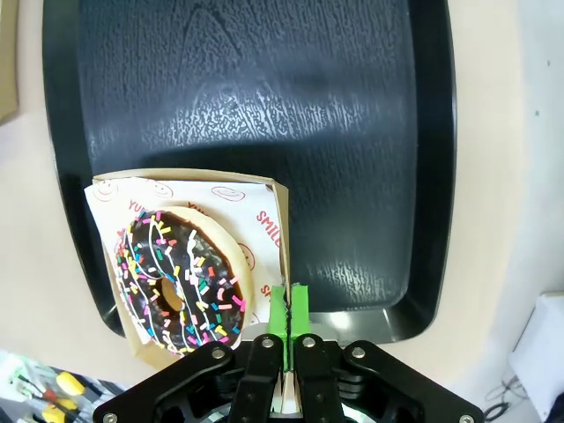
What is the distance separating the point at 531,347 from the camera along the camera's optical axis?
1.22 meters

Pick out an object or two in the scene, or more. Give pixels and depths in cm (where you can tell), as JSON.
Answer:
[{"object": "black tray", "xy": [265, 106], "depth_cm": 20.3}, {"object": "dark sprinkled donut", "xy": [177, 278], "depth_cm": 15.3}, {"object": "paper-lined box", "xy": [274, 212]}]

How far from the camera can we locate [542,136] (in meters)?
0.96

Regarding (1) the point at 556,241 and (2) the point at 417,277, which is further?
(1) the point at 556,241

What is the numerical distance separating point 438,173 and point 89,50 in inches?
10.79

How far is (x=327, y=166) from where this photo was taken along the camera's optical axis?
0.705 feet

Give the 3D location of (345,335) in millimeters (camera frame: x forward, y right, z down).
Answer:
(247, 51, 94)

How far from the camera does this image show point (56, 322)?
30.4 centimetres

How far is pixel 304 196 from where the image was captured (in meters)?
0.22

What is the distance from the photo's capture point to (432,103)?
7.27 inches

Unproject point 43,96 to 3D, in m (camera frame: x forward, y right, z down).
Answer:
(0.211, -0.211, -0.109)

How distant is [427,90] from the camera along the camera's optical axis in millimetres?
185

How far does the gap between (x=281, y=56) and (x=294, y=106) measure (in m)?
0.04

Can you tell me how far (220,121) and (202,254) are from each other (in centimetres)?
10.4

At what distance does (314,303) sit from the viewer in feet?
0.84

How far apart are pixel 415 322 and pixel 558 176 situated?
1366mm

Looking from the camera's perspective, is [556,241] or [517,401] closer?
[556,241]

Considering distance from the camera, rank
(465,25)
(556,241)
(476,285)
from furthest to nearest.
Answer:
1. (556,241)
2. (476,285)
3. (465,25)
